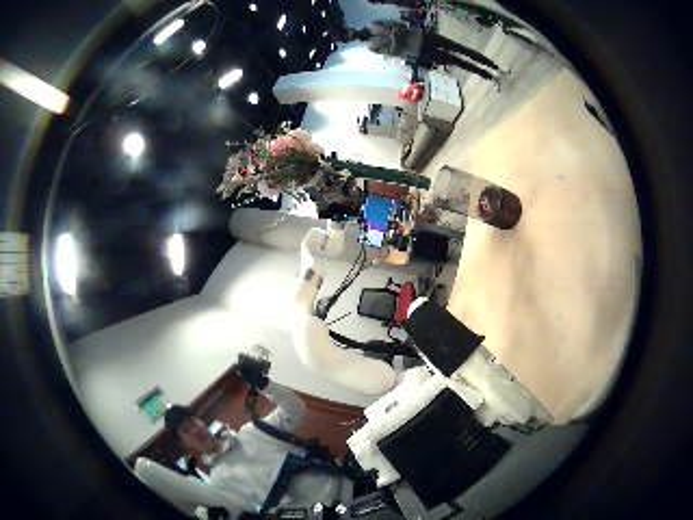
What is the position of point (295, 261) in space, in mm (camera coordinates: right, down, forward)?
(-777, 75, 2723)

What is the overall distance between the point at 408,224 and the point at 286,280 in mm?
1881

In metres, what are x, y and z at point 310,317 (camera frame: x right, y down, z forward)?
(-0.079, 0.158, 0.406)

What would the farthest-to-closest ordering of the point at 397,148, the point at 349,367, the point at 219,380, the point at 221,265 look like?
the point at 397,148 > the point at 221,265 > the point at 219,380 > the point at 349,367

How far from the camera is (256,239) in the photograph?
2685mm

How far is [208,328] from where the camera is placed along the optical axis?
5.237 feet

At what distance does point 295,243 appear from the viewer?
2588 mm

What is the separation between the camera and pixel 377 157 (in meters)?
3.696

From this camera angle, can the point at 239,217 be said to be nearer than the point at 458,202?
No

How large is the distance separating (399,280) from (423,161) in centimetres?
253.6

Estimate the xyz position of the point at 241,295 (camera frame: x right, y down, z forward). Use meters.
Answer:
(-1.466, 0.575, 2.137)

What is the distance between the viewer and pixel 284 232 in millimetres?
2540

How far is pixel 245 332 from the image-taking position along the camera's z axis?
1.695 m

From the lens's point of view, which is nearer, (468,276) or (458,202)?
(458,202)

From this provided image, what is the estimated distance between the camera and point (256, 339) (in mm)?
1646

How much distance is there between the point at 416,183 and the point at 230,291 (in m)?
2.703

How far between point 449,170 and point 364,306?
205.1 cm

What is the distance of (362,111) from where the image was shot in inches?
135.32

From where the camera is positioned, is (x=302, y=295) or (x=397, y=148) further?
(x=397, y=148)

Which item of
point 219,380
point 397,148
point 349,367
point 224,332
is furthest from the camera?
point 397,148

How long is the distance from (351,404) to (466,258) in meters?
1.523

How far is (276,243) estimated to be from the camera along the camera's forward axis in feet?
8.702

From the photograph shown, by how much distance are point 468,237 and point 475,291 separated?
0.230m
